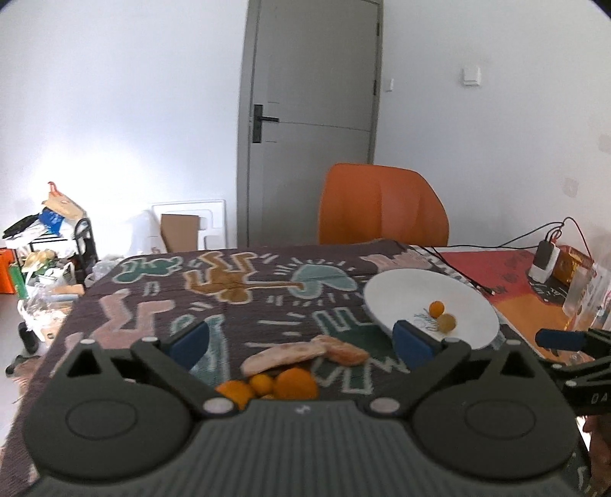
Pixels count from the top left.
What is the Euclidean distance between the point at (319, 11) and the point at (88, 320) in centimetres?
approximately 196cm

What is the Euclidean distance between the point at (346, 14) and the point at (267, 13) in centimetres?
approximately 52cm

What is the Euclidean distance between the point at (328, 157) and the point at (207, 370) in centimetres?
approximately 167cm

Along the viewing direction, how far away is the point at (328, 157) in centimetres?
approximately 174cm

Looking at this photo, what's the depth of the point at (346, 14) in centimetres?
approximately 134cm

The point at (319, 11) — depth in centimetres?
approximately 130cm

